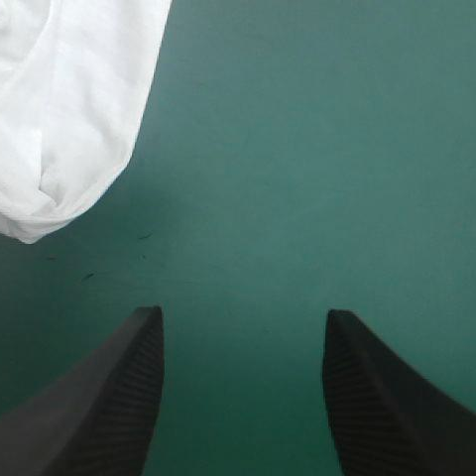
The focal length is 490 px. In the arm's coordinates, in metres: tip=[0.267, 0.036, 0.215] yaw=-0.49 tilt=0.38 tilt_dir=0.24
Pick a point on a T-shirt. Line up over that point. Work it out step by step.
T-shirt: at (42, 109)
Going straight down, the gripper lands at: (166, 247)
Offset right in the image ≈ -0.057 m
Offset up in the image ≈ 0.066 m
Image right, in the arm's axes = (cos(yaw), sin(yaw)) = (cos(-0.49), sin(-0.49)) = (0.882, -0.471)
Image up, in the arm's axes = (-sin(yaw), cos(yaw)) = (0.471, 0.882)
Move = offset right × image right + offset up × image up = -0.057 × (0.882, -0.471) + 0.066 × (0.471, 0.882) = (-0.019, 0.085) m
Goal = tip + move = (0.267, 0.036) + (-0.019, 0.085) = (0.248, 0.121) m
Distance to move = √((-0.019)² + 0.085²) = 0.087 m
Lined up before moving (within 0.02 m)? 0.087 ≥ 0.02, so no
